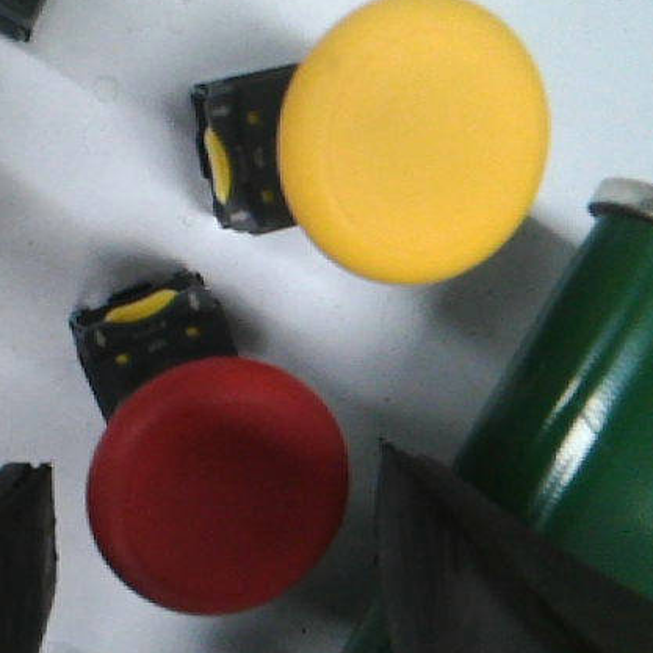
A gripper closing on the red button needs an opening of about 1.5 in.
The red button lies at roughly 4.3 in from the camera.
